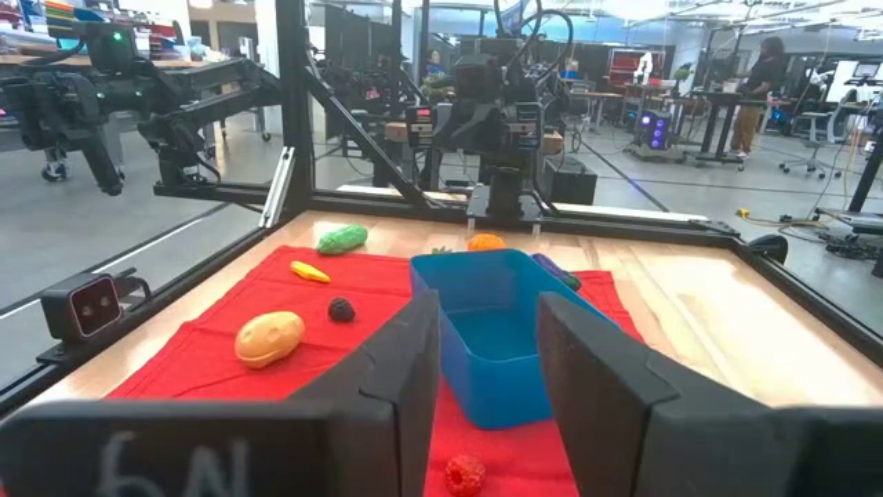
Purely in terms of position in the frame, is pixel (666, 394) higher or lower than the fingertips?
lower
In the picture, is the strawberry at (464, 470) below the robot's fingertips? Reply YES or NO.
YES
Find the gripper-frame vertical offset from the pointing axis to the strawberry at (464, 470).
down 0.172 meters
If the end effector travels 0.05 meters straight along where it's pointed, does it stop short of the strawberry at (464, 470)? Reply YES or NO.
YES
